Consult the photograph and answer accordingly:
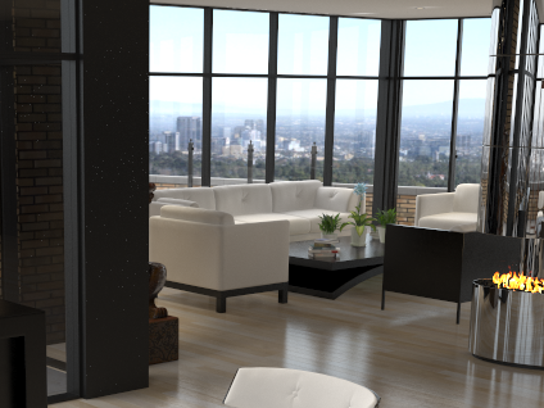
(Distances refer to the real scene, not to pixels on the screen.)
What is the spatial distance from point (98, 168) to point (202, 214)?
3206 mm

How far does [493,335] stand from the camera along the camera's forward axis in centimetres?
801

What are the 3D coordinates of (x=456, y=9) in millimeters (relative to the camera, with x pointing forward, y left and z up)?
(13133, -1985, 2088)

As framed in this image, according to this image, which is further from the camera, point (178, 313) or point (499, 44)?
point (178, 313)

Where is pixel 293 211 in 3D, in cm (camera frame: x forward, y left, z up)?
(1306, -23, -9)

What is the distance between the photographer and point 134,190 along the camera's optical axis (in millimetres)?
6894

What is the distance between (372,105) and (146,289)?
8.01 m

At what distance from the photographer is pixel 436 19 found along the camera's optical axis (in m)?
14.5

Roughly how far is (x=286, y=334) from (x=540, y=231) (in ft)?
7.00

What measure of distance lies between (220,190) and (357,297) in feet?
8.11

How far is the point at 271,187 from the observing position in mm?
12983

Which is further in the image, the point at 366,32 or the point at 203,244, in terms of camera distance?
the point at 366,32

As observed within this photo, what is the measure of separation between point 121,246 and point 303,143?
7.10 m

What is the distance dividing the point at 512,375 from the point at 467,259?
1.85 metres

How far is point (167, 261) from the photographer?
10125mm

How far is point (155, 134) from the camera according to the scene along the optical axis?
40.0 ft

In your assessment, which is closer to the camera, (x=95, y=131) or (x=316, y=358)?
(x=95, y=131)

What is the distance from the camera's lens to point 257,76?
1308 cm

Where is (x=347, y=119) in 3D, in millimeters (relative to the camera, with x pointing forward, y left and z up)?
(14273, -896, 1000)

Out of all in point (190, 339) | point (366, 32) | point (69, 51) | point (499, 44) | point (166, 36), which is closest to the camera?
point (69, 51)

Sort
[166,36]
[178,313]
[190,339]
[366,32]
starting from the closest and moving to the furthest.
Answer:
1. [190,339]
2. [178,313]
3. [166,36]
4. [366,32]

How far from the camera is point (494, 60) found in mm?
7985

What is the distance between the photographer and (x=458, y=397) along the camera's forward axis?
7.08m
